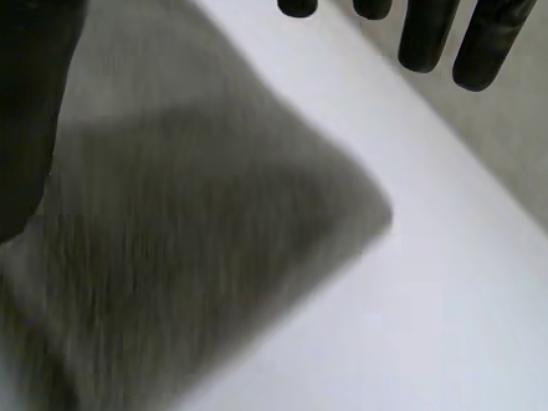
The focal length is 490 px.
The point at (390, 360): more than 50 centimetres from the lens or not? No.
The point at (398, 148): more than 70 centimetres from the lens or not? No.
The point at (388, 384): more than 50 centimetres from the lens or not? No.
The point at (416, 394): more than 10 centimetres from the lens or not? Yes.
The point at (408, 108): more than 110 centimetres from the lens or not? No.
